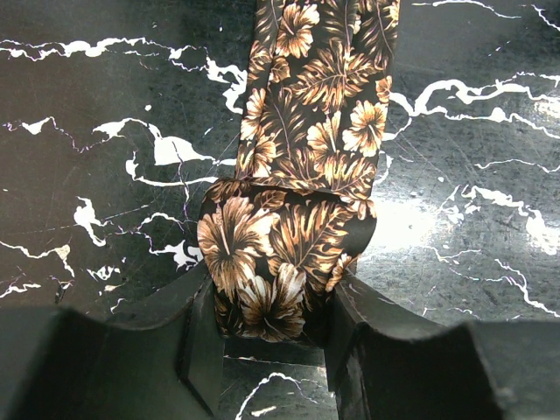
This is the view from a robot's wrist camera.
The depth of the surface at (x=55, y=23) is 155 mm.
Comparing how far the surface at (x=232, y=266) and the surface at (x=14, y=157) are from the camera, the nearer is the surface at (x=232, y=266).
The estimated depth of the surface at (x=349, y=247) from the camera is 102 mm.
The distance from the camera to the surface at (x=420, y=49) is 164 mm.
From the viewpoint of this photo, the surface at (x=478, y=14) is 166 mm away.
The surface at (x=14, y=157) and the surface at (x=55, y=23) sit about 65 mm from each other.
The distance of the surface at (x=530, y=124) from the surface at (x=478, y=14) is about 60 mm.
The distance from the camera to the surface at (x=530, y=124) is 165 mm.
